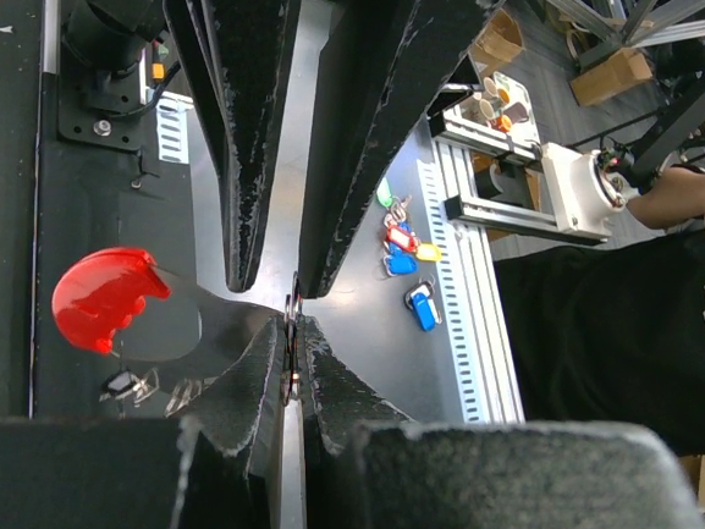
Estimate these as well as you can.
In the real world, how wide is the red tag seen at (102, 290)? [mm]
Answer: 25 millimeters
